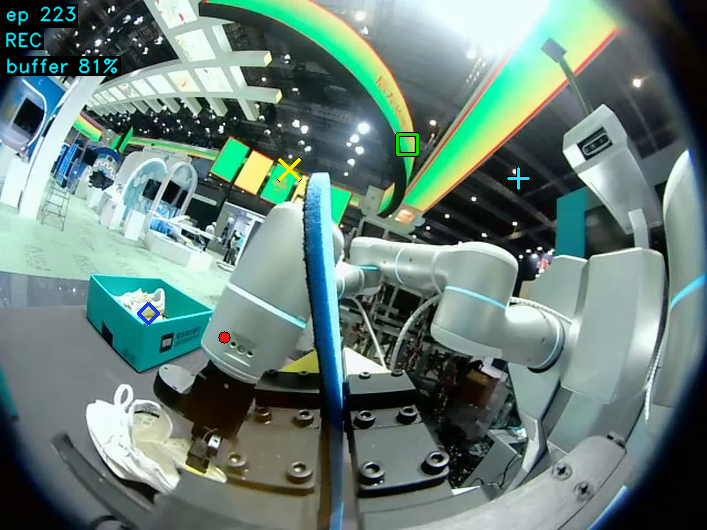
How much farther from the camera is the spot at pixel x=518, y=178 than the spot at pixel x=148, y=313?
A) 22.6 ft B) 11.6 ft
B)
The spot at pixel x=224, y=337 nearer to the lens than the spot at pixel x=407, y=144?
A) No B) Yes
B)
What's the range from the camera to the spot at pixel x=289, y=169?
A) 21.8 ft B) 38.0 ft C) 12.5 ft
A)
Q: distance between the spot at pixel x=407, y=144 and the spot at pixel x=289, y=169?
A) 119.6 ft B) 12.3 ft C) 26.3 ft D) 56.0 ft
B)
